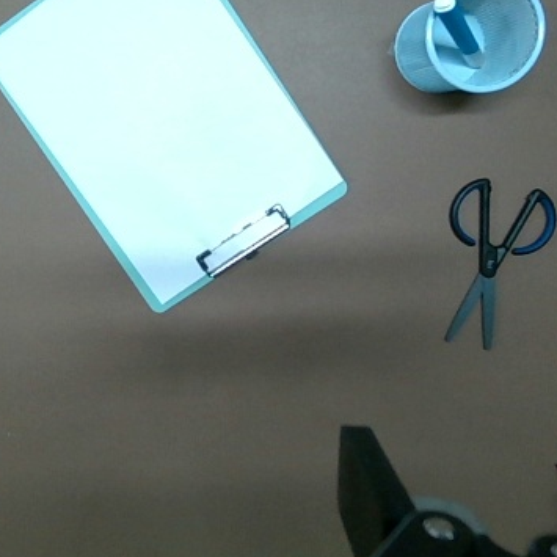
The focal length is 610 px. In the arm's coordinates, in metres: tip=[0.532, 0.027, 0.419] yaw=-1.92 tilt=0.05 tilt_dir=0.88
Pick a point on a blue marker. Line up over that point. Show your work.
Blue marker: at (447, 11)
Going straight down, the gripper lands at: (213, 238)
Error right in the picture: about 0.178 m
Error up in the picture: about 0.182 m
Picture right, in the arm's axes = (cos(yaw), sin(yaw)) = (cos(-1.92), sin(-1.92)) = (-0.342, -0.940)
Picture up, in the arm's axes = (-sin(yaw), cos(yaw)) = (0.940, -0.342)
Move = error right * picture right + error up * picture up = 0.178 * (-0.342, -0.940) + 0.182 * (0.940, -0.342) = (0.110, -0.230) m
New position = tip + move = (0.532, 0.027) + (0.110, -0.230) = (0.642, -0.203) m
Length of the move = sqrt(0.110^2 + (-0.230)^2) = 0.255 m
Lined up before moving (within 0.02 m)? 0.255 >= 0.02, so no
